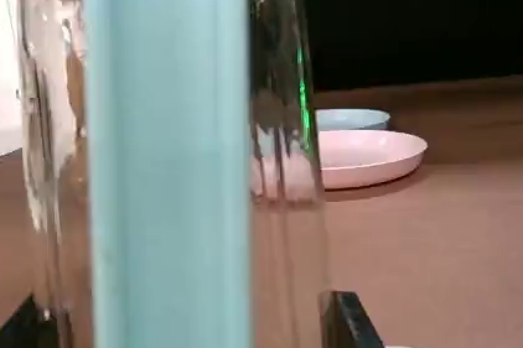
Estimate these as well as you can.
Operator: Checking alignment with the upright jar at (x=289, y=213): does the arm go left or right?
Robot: right
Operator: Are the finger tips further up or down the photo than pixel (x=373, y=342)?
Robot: up
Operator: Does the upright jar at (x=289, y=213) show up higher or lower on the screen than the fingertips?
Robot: higher
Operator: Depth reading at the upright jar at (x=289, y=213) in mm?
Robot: about 126 mm
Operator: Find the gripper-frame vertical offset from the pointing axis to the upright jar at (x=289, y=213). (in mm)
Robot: 36 mm up
